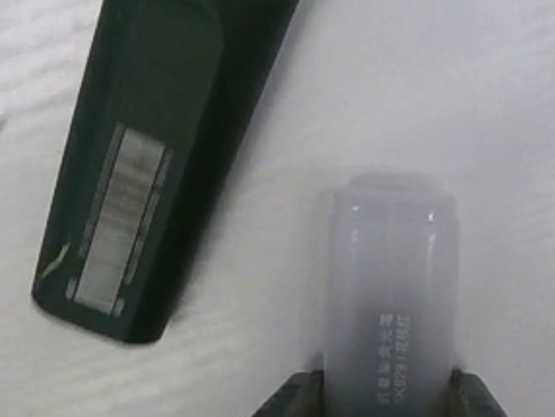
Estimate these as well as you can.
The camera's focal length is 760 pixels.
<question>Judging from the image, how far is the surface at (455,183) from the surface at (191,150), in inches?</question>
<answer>About 1.8 inches</answer>
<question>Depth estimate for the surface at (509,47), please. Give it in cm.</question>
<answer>About 12.7 centimetres</answer>
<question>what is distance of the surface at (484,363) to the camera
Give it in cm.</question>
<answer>About 14.2 centimetres</answer>
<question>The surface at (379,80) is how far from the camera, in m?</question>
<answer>About 0.132 metres</answer>
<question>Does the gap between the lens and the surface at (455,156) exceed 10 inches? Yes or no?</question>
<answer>No</answer>
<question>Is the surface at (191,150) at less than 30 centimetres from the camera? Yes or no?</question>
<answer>Yes</answer>
